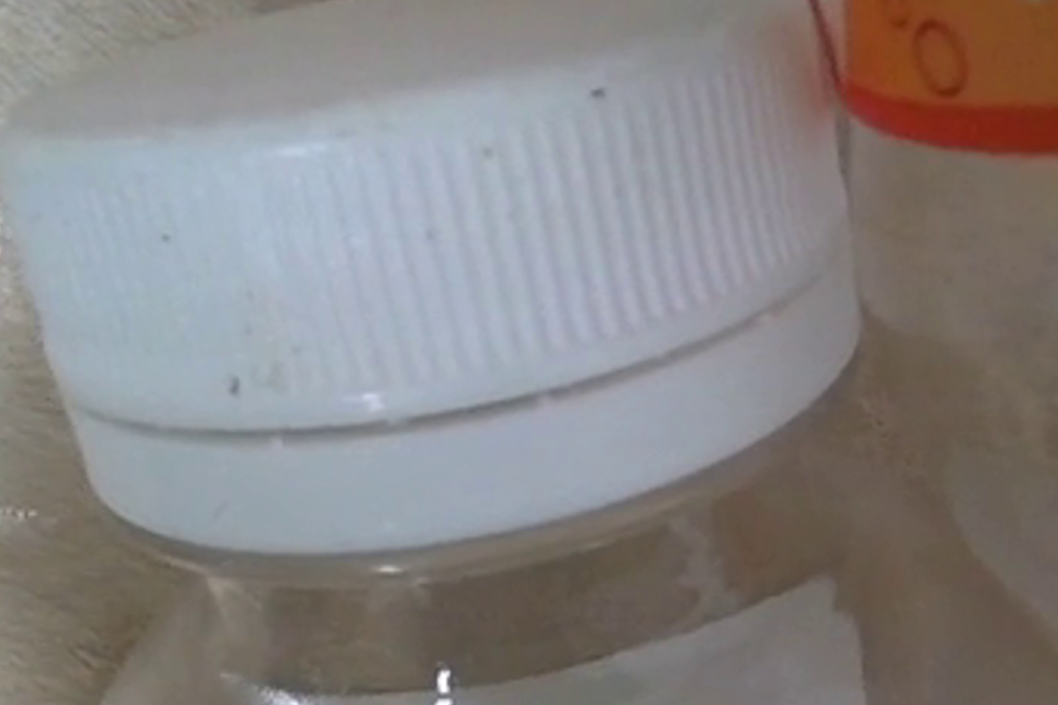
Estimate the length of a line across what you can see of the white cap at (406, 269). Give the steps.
Physical span ≈ 4.5 cm
Endpoints: (45, 342), (842, 182)
Span in pixels = √((842 − 45)² + (342 − 182)²) = 813 px
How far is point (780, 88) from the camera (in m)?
0.064
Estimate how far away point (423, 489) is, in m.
0.061
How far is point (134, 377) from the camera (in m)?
0.061
